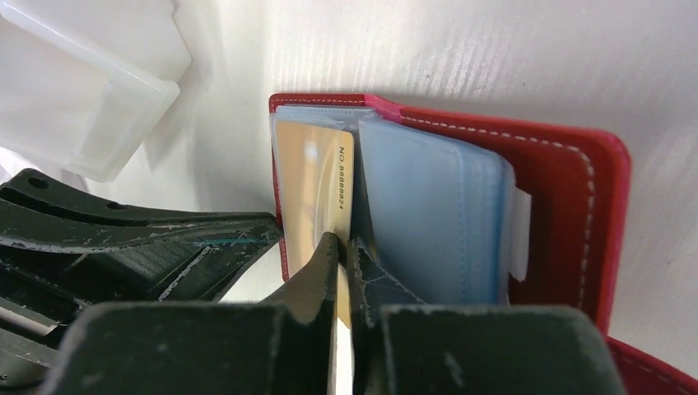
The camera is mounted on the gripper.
How far is the pale blue sleeves at pixel x=429, y=206 from where the picture was taken (metres)? Round it.
Maybe 0.11 meters.
camera to the yellow-orange card at pixel x=313, y=182 distance pls
(in metres) Round it.
0.15 meters, roughly.
Judge whether the spot at x=352, y=201 lies more than 0.2 meters away from the camera. (yes/no)
no
What's the distance to the spot at x=446, y=257 from the camera position (metres)? Round it.
Estimated at 0.11 meters.
If you measured straight from the yellow-orange card at pixel x=313, y=182 to the pale blue sleeves at pixel x=429, y=206 with a ruler, what would you get (metres)? Round it.
~0.06 meters
